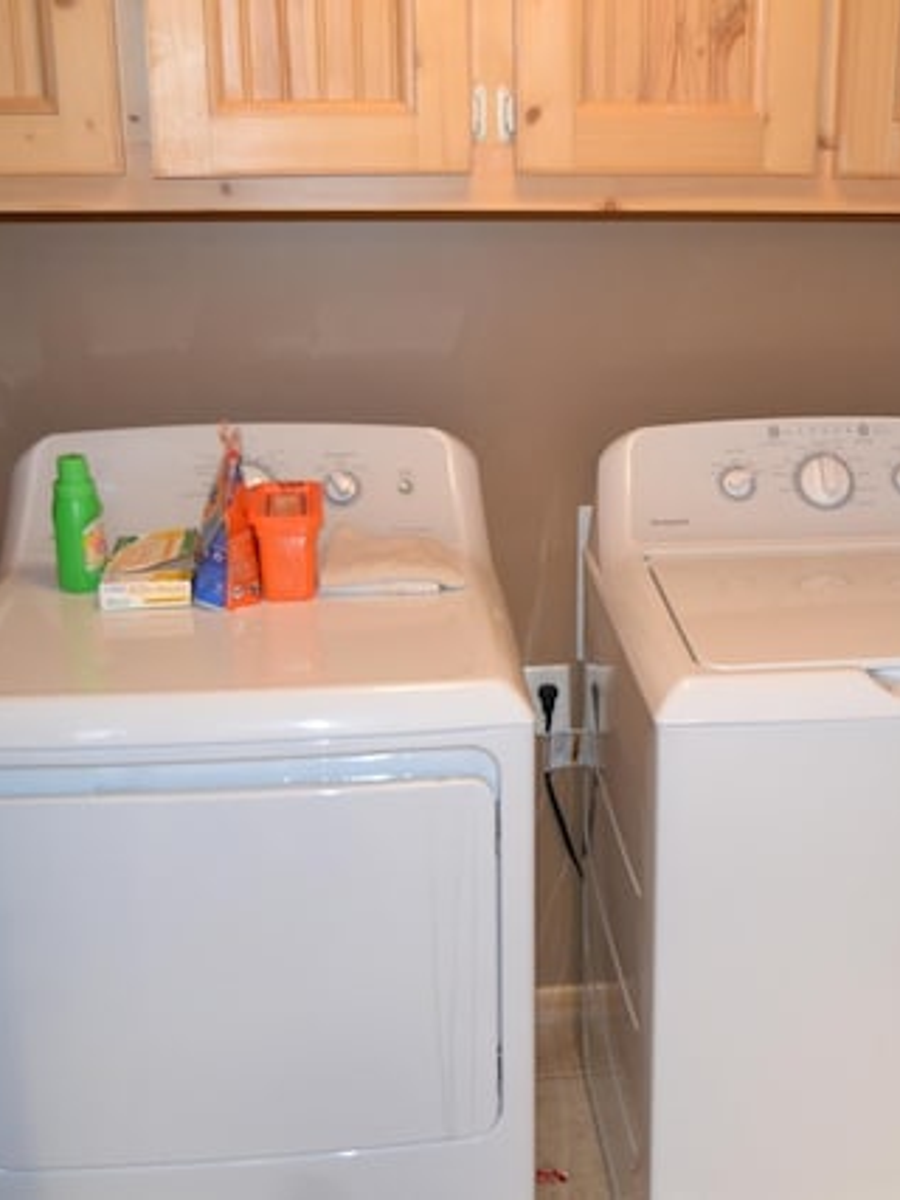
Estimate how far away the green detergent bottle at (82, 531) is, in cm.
171.2
